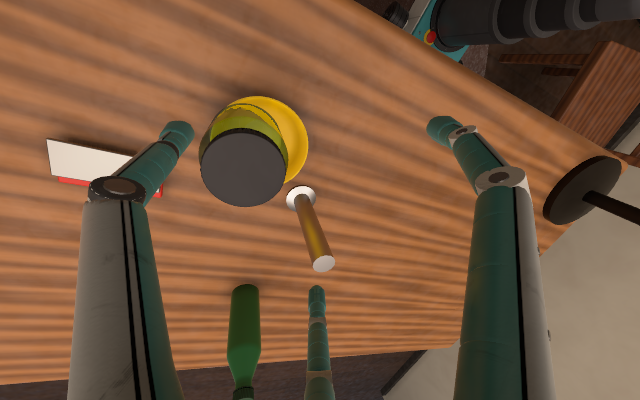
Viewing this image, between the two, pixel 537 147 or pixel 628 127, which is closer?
pixel 537 147

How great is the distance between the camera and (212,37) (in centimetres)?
31.0

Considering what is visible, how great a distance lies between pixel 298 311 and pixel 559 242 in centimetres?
261.5

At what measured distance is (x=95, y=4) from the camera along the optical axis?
0.885ft

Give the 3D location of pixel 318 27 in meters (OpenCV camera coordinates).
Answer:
(-0.002, -0.244, 0.333)

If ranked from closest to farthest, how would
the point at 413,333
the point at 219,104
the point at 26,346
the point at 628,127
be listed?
1. the point at 219,104
2. the point at 26,346
3. the point at 413,333
4. the point at 628,127

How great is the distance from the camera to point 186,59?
0.315 meters

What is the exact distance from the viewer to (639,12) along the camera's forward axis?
408 millimetres

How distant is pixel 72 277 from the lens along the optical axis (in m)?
0.437

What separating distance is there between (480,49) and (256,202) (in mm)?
1587

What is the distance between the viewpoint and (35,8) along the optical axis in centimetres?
26.0

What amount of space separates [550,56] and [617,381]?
7.535 feet

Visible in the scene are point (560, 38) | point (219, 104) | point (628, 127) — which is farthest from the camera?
point (628, 127)

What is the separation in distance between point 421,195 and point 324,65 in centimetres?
35.6

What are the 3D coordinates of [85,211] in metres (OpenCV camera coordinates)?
(-0.068, 0.003, 0.068)

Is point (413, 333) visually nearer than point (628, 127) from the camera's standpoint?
Yes

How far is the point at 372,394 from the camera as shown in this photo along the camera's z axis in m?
3.578

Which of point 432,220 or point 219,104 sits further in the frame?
point 432,220

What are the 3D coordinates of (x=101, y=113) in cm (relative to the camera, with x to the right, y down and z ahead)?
(-30.0, -11.9, 32.2)

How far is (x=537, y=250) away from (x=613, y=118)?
68.72 inches

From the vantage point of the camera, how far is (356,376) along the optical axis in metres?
3.086

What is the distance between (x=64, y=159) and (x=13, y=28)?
149mm

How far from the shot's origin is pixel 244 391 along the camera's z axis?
387 millimetres
